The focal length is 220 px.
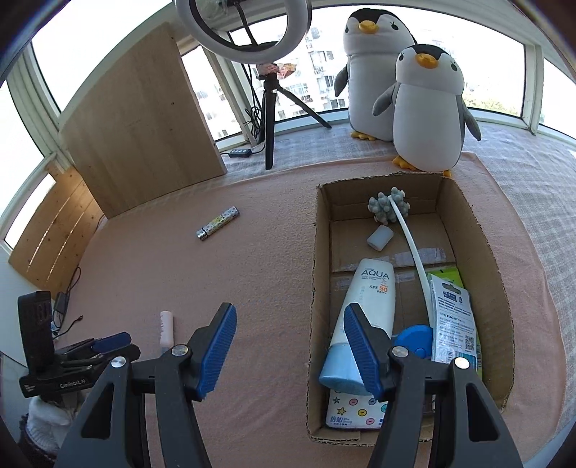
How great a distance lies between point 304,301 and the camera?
0.247 metres

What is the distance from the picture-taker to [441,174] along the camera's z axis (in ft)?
0.684

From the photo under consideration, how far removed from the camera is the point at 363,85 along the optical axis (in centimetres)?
30.9

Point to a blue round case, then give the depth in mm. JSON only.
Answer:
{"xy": [414, 340], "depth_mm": 146}

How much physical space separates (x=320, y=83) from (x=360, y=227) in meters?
0.396

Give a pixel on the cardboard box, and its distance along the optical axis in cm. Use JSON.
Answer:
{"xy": [317, 288], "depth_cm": 19.0}

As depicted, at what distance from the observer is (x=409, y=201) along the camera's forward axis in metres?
0.250

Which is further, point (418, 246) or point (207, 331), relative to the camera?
point (418, 246)

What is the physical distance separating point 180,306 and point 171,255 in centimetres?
11.6

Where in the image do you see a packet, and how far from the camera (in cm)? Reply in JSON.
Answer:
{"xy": [452, 317], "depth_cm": 14.7}

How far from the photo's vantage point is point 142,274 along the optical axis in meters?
0.364

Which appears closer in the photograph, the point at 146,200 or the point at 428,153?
the point at 428,153

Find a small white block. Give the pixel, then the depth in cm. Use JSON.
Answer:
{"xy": [380, 238], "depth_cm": 24.2}

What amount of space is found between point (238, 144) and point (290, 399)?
0.575 meters

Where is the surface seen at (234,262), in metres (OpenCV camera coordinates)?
(-0.077, 0.018, 0.310)

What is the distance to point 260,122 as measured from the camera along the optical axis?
1.464 feet

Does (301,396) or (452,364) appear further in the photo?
(301,396)

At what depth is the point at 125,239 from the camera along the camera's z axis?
474 mm

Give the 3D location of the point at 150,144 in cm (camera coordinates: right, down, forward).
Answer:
(-34.0, -25.9, 42.1)

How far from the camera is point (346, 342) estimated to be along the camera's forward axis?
0.148 meters

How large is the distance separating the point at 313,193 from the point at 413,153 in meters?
0.175

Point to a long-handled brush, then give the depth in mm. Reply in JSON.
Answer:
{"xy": [389, 205], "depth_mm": 234}

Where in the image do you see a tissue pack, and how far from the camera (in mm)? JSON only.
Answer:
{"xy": [351, 410], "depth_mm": 137}
